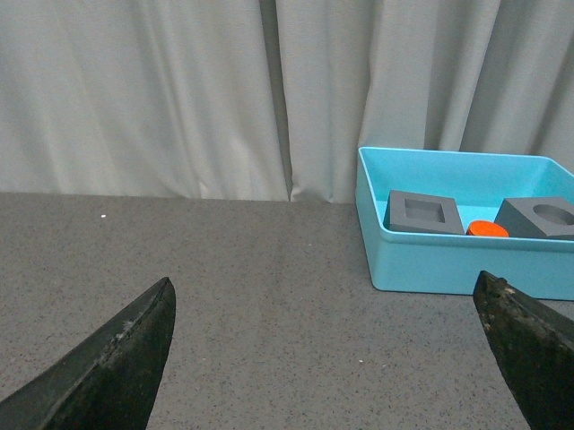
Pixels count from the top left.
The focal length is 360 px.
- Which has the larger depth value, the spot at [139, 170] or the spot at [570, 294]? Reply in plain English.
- The spot at [139, 170] is deeper.
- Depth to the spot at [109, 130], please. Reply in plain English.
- I'd estimate 58.1 centimeters.
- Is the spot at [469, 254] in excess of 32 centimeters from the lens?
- Yes
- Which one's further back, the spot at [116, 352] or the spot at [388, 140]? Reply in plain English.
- My answer is the spot at [388, 140].
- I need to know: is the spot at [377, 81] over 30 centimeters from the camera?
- Yes
